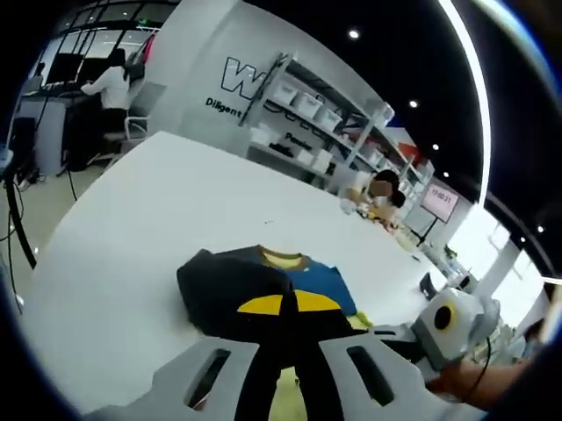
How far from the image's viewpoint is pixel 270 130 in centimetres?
219.3

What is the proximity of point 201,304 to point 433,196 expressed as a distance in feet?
8.41

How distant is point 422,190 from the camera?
163.44 inches

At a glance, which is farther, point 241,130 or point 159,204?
point 241,130

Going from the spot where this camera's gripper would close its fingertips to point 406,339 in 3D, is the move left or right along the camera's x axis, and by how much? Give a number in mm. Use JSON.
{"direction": "right", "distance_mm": 126}

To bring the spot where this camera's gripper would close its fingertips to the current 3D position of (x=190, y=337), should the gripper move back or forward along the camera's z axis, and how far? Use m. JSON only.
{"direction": "forward", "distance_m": 0.047}

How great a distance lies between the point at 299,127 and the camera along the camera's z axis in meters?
2.71

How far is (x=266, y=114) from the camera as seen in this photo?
2.40 meters

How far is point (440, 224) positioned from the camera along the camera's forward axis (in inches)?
145.70

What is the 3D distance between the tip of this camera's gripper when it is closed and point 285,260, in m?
0.29

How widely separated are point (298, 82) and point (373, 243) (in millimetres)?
2473

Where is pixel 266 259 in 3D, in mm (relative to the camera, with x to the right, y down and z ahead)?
(-39, 102, 381)

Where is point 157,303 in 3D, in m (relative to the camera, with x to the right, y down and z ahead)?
(-0.170, 0.123, 0.182)

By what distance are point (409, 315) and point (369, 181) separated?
1.39m

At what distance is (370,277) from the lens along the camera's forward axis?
1.785 feet

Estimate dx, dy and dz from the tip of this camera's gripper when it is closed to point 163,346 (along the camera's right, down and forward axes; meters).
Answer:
(-0.141, 0.110, 0.015)

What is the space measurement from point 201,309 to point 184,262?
0.403 ft

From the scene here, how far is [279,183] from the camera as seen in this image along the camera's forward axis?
0.92 m

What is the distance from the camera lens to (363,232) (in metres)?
0.95

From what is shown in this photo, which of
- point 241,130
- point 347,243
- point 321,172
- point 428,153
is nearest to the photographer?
point 347,243

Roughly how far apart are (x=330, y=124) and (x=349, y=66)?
54.26 inches

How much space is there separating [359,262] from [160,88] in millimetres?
2119

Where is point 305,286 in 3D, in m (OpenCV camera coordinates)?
(0.041, 0.157, 0.363)

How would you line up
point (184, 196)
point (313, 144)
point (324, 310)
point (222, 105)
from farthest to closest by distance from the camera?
point (313, 144)
point (222, 105)
point (184, 196)
point (324, 310)

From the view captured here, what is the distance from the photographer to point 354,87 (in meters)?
2.56

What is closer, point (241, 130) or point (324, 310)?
point (324, 310)
